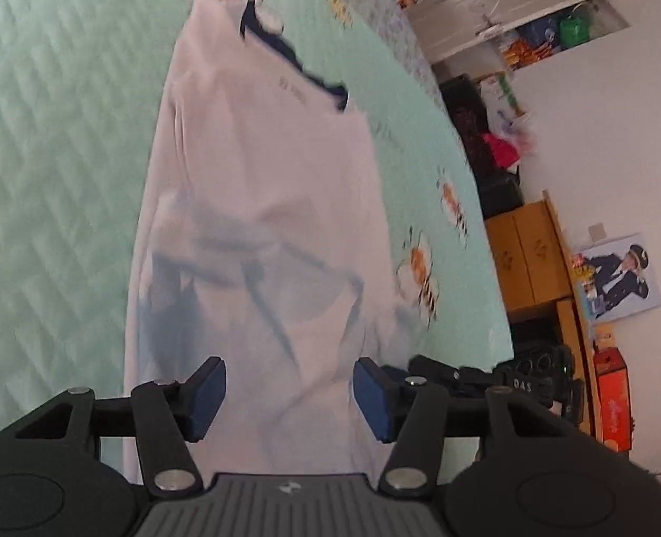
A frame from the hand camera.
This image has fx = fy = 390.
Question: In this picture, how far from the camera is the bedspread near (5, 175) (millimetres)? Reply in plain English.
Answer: About 107 millimetres.

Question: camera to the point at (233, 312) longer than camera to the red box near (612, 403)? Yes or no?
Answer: No

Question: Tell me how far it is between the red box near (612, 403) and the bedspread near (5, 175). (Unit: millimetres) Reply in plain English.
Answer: About 1461 millimetres.

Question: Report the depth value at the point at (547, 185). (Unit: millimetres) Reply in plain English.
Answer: The point at (547, 185) sits about 1647 millimetres away.

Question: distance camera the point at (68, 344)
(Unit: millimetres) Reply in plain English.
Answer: Close to 114 millimetres.

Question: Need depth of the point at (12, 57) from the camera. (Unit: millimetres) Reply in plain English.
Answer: Maybe 114 millimetres.

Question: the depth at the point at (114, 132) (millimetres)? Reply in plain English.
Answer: Around 154 millimetres.

